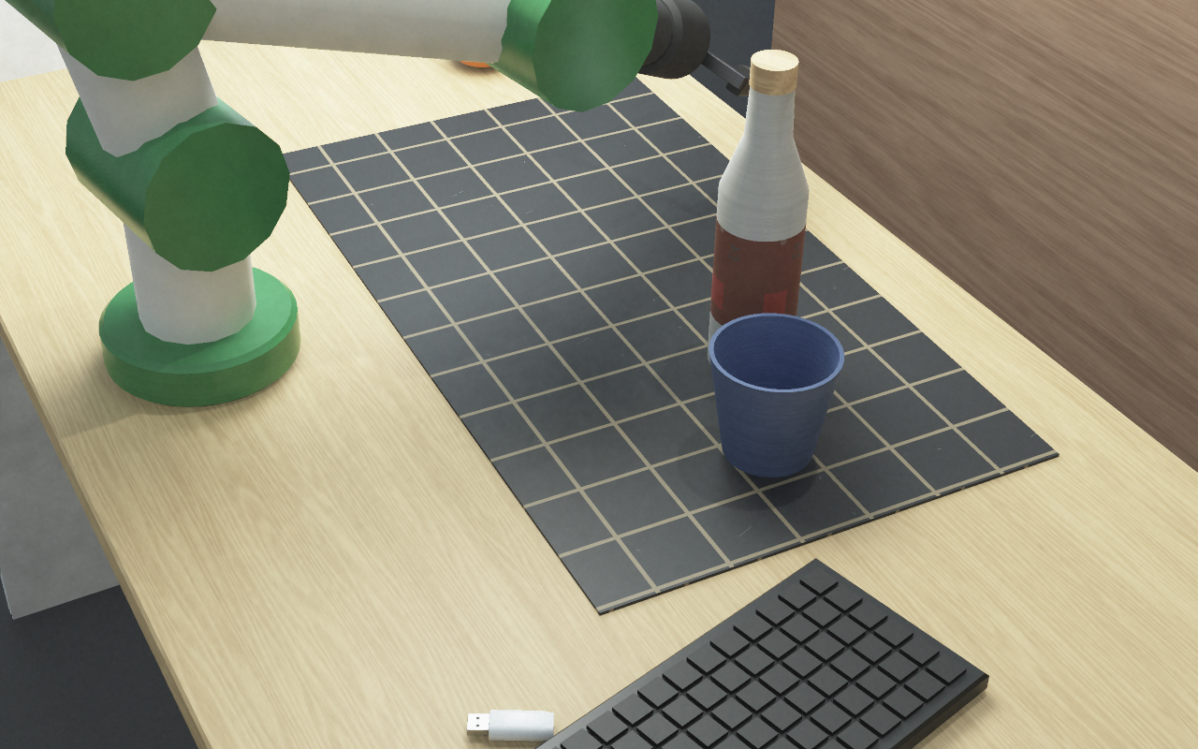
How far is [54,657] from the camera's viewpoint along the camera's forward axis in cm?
184.2

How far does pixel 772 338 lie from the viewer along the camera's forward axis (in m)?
1.147

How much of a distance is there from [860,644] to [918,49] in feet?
3.054

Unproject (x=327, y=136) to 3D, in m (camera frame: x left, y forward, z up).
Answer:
(0.232, 1.488, 0.203)

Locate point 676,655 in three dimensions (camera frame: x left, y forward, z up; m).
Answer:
(-0.044, 0.985, -0.159)

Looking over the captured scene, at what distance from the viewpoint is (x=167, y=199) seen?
1085 millimetres

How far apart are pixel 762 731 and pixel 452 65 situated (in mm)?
845

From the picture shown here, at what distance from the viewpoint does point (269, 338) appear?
46.81 inches

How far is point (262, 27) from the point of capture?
106.1 centimetres

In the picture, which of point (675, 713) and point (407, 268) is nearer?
point (675, 713)

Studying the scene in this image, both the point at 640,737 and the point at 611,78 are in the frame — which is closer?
the point at 640,737

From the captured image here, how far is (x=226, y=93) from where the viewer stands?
5.077ft

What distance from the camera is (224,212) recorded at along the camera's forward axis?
1.117 m

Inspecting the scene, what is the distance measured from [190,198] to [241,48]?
563 mm

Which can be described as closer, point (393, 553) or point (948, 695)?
point (948, 695)

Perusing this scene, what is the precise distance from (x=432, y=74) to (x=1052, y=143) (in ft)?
1.898

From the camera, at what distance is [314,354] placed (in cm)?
123.4
